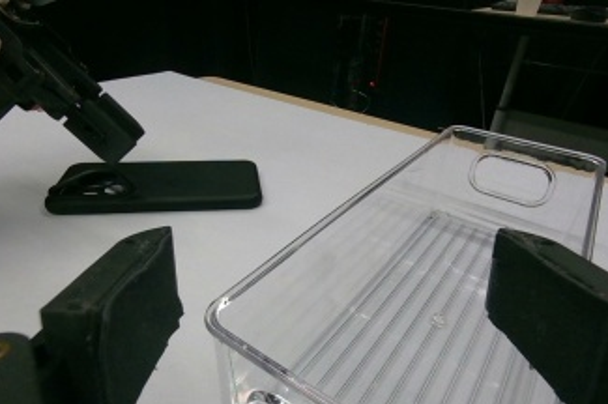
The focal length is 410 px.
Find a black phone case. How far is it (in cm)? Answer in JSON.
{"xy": [126, 187], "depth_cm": 31.9}
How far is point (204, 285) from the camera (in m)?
0.246
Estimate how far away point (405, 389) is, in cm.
18.8
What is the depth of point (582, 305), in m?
0.073
